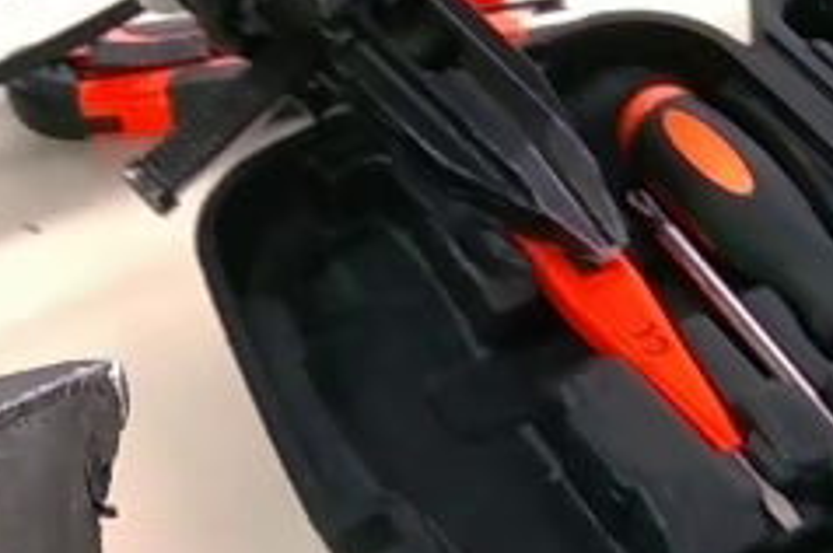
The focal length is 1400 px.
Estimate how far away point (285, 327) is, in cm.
28.9
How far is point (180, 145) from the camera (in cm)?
28.7
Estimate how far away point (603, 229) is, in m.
0.292
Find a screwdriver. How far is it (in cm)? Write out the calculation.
Location: (705, 166)
Endpoints: (739, 268), (806, 201)
Size in pixels = √((806 - 739)² + (268 - 201)²) = 95 px
Real size ≈ 2.1 cm
Depth = focal length × real size / size in pixels = 1400 × 2.1 / 95 = 30.9 cm
